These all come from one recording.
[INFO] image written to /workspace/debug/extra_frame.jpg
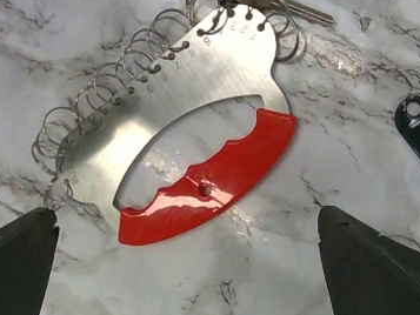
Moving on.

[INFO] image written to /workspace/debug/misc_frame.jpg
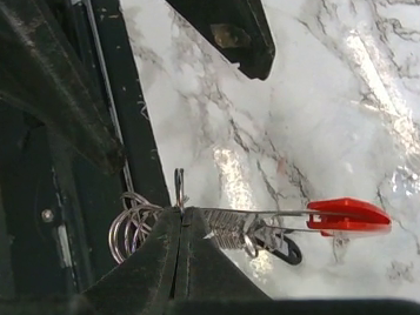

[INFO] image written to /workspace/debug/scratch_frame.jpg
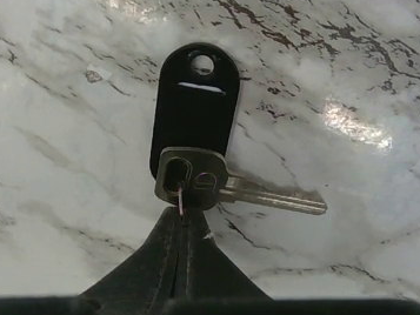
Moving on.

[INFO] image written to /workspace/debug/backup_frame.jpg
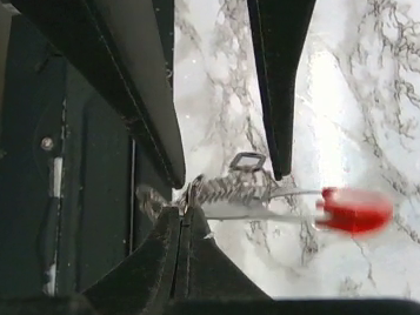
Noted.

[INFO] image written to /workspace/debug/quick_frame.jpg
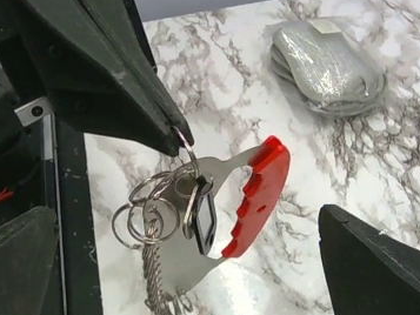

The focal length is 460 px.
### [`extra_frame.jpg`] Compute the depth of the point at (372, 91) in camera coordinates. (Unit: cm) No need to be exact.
22 cm.

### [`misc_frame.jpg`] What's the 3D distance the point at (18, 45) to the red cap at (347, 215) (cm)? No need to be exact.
12 cm.

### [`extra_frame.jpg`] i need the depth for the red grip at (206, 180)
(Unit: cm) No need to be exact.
24 cm.

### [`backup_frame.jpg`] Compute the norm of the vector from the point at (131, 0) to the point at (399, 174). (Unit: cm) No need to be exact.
31 cm.

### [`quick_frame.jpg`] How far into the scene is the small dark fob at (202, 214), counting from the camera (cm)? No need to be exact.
20 cm.

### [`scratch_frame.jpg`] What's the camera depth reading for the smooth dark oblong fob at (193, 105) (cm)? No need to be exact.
13 cm.

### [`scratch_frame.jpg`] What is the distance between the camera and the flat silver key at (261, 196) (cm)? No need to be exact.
14 cm.

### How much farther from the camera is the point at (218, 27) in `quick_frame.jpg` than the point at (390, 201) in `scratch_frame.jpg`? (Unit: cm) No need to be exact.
57 cm.

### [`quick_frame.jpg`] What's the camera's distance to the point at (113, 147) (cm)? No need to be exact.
57 cm.

